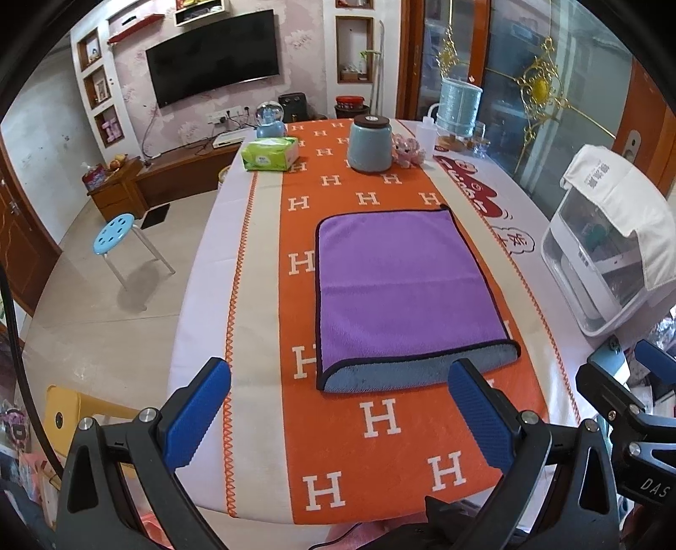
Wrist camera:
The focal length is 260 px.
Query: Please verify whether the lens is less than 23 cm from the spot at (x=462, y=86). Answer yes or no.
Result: no
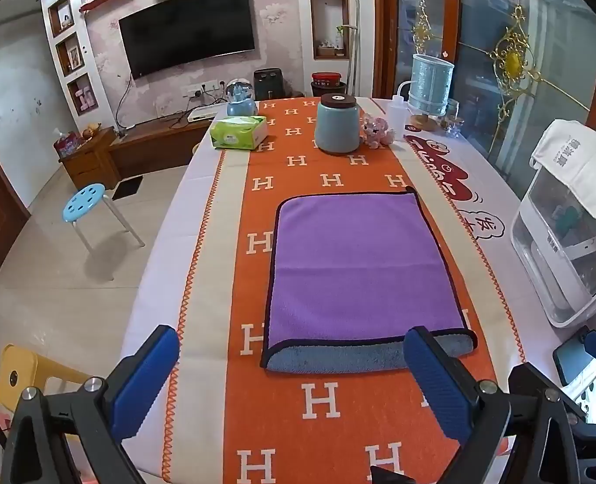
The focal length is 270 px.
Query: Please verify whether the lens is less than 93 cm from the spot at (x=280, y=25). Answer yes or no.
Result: no
